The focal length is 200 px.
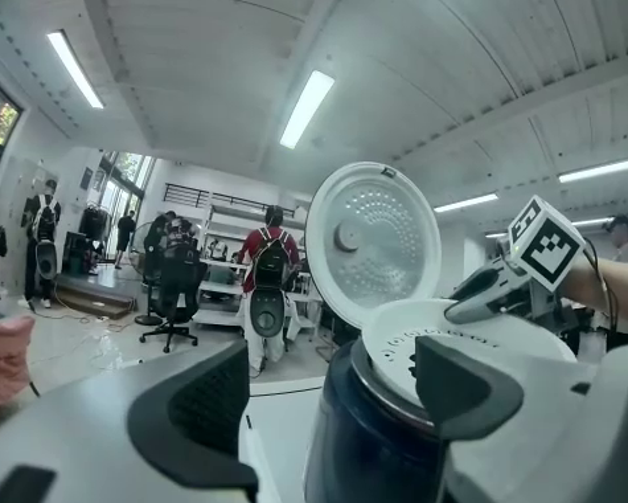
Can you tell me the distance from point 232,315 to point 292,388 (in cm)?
315.7

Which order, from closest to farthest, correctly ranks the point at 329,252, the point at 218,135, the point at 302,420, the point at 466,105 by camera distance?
1. the point at 329,252
2. the point at 302,420
3. the point at 466,105
4. the point at 218,135

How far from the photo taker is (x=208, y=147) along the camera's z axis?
3162 mm

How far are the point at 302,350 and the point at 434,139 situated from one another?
3.461 metres

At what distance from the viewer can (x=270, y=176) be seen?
3.864 m

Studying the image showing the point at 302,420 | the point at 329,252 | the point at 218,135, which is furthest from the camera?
the point at 218,135

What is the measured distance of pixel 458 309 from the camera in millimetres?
213

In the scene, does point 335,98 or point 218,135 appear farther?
point 218,135

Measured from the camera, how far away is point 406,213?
0.342 meters

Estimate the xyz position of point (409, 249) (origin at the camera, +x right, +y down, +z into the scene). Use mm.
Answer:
(173, -3, 337)

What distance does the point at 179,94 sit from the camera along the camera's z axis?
74.89 inches

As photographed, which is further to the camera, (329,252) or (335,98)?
(335,98)

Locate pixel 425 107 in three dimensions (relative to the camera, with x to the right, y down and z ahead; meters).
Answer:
(1.216, -1.632, 1.736)

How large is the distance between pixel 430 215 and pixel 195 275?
8.086 feet

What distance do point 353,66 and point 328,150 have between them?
1523 mm

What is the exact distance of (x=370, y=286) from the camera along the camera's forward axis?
0.982 feet

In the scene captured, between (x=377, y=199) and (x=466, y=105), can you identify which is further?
(x=466, y=105)

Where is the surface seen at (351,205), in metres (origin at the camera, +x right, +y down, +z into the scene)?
(0.056, -0.070, 0.298)

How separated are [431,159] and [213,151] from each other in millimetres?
3702

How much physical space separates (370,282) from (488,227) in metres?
6.876

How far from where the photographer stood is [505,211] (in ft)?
11.899

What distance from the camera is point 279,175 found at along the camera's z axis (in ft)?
12.845

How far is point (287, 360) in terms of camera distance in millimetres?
2294
